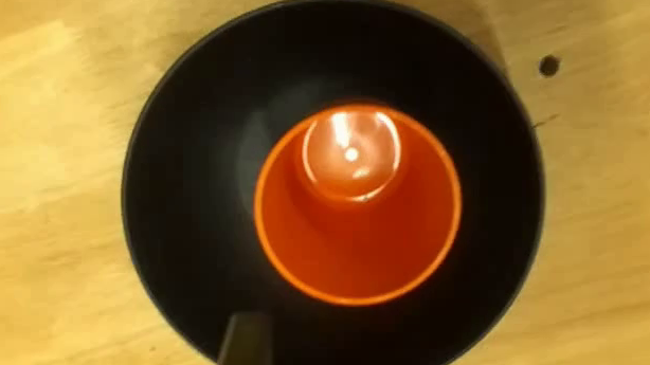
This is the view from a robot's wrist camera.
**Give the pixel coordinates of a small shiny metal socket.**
Not in frame

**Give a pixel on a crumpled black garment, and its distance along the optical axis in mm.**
Not in the image

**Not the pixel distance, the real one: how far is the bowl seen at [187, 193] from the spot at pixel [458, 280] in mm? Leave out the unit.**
133

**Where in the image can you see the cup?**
[357, 239]

